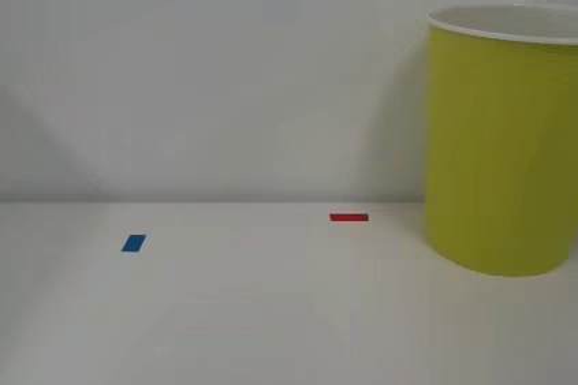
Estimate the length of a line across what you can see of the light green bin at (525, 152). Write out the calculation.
Actual size ≈ 27.9 cm
Edge pixels: (530, 275), (543, 7)
Size in the image = sqrt((543 - 530)^2 + (275 - 7)^2) = 268 px
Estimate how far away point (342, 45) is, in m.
0.580
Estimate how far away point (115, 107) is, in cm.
61.8
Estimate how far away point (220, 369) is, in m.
0.427
